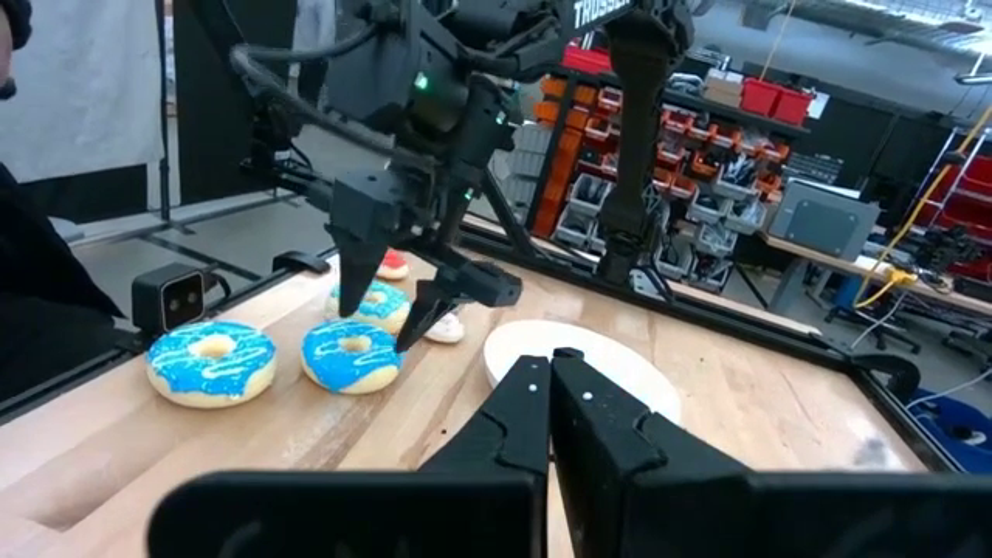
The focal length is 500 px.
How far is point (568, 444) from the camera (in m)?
0.082
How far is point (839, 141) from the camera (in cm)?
341.6
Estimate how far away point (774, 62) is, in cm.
407.6
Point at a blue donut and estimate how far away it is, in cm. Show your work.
Location: (349, 369)
Opposite edges: (303, 356), (402, 356)
Size in pixels = 402 - 303 = 99 px
True size ≈ 7.9 cm
Distance = focal length · true size / size in pixels = 500 · 7.9 / 99 = 39.9 cm
